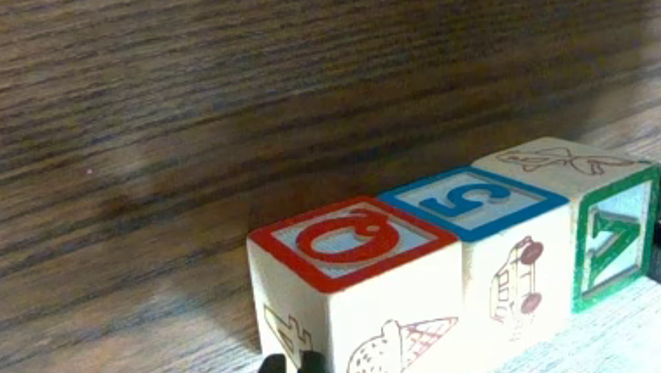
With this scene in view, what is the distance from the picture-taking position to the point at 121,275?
100 mm

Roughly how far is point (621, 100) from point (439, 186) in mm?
79

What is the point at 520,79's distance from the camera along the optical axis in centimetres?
14.5

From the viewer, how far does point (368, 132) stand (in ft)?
0.40

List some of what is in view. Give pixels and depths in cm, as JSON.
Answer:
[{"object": "block", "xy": [604, 223], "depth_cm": 12.7}]

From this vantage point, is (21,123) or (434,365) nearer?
(21,123)

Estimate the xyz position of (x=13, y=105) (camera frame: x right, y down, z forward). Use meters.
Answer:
(-0.049, -0.012, 0.084)

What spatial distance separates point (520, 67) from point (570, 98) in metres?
0.02

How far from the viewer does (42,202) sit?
3.54 inches

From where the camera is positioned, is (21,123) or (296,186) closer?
(21,123)

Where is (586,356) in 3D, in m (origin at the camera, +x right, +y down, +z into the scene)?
(0.088, 0.058, 0.200)

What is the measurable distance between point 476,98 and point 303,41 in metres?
0.05

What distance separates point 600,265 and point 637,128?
0.232ft

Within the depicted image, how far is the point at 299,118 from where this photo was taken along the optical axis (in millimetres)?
113

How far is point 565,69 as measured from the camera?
15.4 centimetres

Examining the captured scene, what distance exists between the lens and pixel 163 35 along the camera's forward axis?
9.4cm

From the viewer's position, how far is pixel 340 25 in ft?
0.37

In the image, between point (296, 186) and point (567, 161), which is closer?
point (296, 186)
